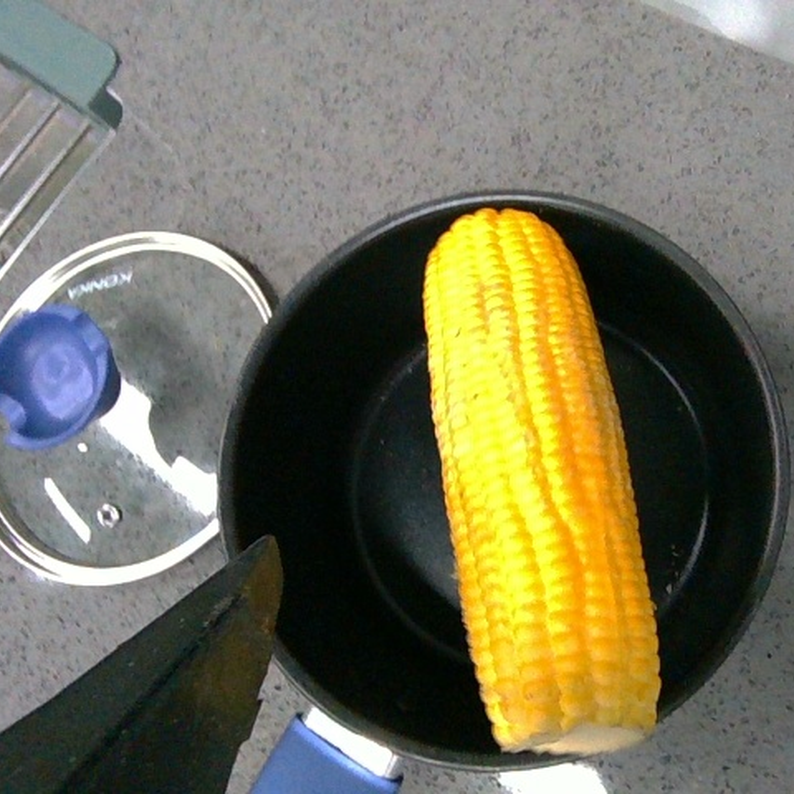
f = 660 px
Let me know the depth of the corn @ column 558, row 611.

14.6 centimeters or so.

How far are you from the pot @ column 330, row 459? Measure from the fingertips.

Distance is 18.4 centimeters.

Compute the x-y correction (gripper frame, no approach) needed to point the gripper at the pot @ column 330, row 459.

It's 7.3 centimeters left and 8.4 centimeters down.

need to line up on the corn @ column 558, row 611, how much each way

I'd say 0.8 centimeters right and 4.3 centimeters down.

